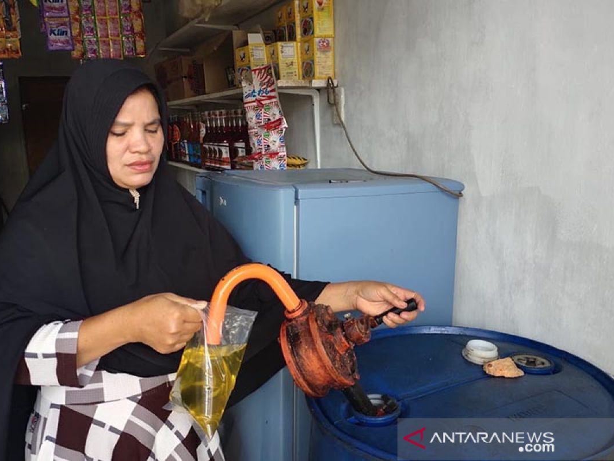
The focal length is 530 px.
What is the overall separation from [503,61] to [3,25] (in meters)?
3.05

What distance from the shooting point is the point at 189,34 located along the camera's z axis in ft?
11.6

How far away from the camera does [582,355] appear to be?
130 cm

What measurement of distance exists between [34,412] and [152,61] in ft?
14.4

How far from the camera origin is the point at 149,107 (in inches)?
46.6

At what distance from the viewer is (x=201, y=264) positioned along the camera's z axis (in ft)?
4.41

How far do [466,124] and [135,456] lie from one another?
1.25 meters

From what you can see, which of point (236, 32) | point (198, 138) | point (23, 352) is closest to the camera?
point (23, 352)

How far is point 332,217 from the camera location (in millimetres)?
1431

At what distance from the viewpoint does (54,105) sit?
18.1 feet

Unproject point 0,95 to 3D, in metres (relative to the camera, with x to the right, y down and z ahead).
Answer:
(-2.34, -1.02, 3.94)

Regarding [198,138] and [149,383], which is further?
[198,138]

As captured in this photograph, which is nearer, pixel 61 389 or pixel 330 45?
pixel 61 389

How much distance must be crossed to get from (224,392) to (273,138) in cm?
141

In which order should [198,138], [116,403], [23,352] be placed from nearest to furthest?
[23,352]
[116,403]
[198,138]

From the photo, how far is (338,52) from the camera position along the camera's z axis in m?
2.19

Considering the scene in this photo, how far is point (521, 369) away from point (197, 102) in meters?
3.12

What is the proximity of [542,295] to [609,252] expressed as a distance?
23cm

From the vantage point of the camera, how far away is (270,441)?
1.53m

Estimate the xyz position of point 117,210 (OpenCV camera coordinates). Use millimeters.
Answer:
(-448, -47, 1233)

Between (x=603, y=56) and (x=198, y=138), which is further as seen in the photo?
(x=198, y=138)

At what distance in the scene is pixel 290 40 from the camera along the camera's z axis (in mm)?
2280

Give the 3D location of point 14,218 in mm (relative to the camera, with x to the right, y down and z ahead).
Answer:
(-635, -26, 1125)
